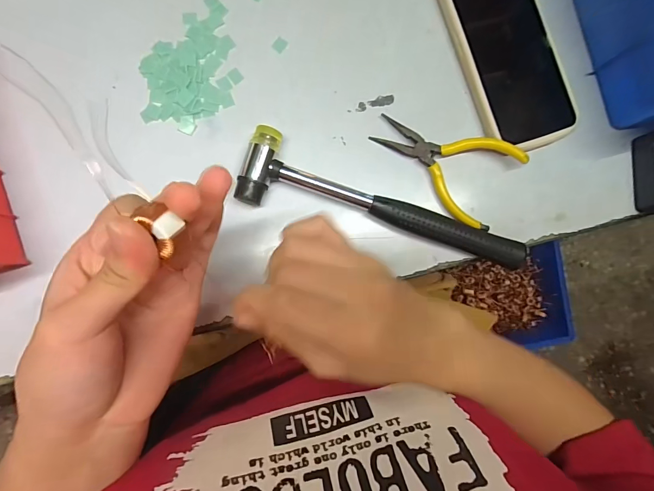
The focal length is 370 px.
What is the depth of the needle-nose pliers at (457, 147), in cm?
30.0
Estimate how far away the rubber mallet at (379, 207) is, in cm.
29.3
